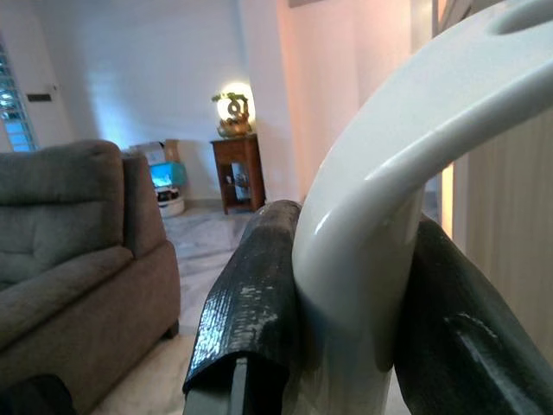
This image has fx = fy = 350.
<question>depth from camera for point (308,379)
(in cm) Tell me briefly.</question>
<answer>The camera's distance to point (308,379) comes out to 7.1 centimetres.</answer>
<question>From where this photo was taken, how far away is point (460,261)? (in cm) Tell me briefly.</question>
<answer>Measured from the camera, point (460,261) is 6.2 centimetres away.</answer>
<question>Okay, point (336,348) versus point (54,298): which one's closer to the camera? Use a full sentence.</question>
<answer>Between point (336,348) and point (54,298), the one that comes first in depth is point (336,348).</answer>
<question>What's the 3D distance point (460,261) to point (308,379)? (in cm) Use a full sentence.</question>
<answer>The vector from point (460,261) to point (308,379) has a length of 3.8 centimetres.</answer>
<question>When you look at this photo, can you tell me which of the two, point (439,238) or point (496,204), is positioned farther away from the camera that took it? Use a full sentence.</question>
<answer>Depth comparison of point (439,238) and point (496,204): the farther is point (496,204).</answer>
